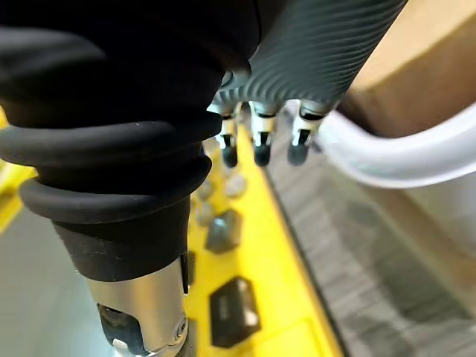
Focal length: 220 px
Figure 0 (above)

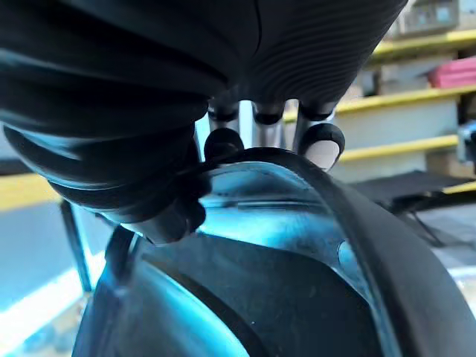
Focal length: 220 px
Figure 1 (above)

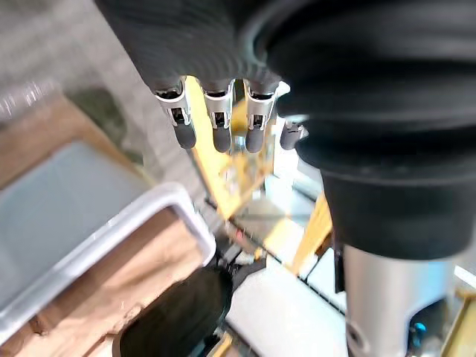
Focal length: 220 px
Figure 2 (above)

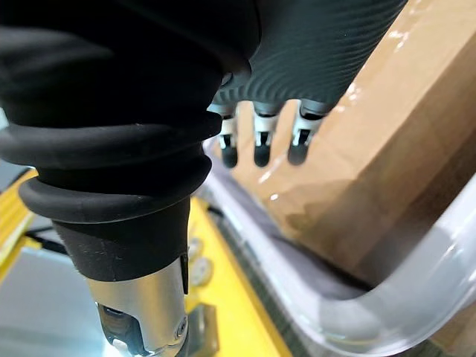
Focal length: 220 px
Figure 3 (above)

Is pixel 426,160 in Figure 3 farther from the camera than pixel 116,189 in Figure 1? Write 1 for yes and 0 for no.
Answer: 1
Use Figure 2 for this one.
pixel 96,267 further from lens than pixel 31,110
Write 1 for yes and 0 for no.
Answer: 0
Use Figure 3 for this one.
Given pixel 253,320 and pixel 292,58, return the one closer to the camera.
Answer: pixel 292,58
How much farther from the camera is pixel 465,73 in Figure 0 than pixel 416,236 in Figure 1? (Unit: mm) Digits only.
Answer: 70
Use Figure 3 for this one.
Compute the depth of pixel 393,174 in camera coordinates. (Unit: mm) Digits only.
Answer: 187
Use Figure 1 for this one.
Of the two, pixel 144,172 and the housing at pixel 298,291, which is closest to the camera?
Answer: pixel 144,172
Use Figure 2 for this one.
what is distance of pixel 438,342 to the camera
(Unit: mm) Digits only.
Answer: 61
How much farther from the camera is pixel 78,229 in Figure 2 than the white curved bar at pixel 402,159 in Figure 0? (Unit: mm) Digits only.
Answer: 206
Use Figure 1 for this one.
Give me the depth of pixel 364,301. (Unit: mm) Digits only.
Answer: 97
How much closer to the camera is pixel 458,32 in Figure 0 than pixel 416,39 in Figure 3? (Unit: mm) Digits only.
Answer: 32
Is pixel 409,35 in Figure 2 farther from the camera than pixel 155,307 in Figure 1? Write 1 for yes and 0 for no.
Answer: 0
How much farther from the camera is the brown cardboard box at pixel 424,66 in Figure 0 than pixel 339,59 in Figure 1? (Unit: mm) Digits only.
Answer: 77
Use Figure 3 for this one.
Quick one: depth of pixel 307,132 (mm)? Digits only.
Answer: 135
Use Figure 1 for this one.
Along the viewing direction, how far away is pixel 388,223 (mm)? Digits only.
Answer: 71
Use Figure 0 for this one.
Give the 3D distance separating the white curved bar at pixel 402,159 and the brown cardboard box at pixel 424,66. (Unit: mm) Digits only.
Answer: 69
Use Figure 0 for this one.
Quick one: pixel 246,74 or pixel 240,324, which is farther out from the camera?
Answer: pixel 240,324
